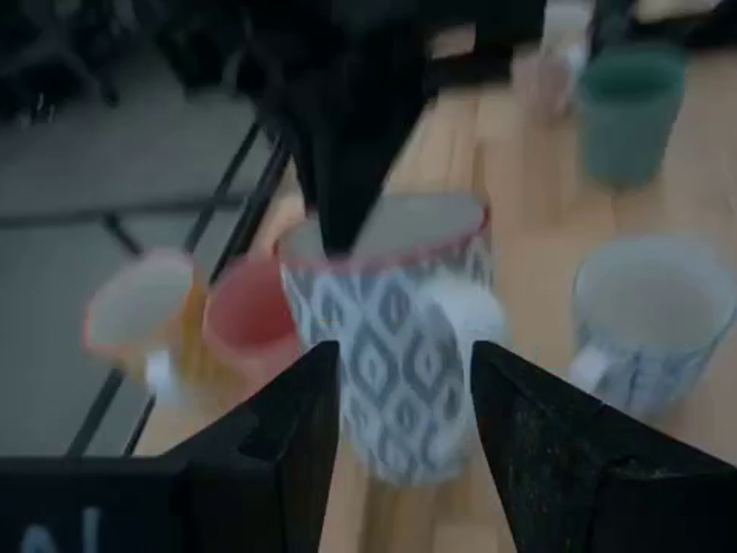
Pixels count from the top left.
Report the depth value at the mug @ x=389, y=332.
(A) 0.164 metres
(B) 0.085 metres
(C) 0.044 metres
A
i need the depth for the spot at pixel x=366, y=455
(A) 0.201 metres
(B) 0.651 metres
(C) 0.362 metres
(D) 0.112 metres
A
How long would a straight line from the spot at pixel x=582, y=60 to the mug @ x=389, y=332 be?
(A) 3.159 metres
(B) 0.923 metres
(C) 0.499 metres
(D) 1.708 metres
C
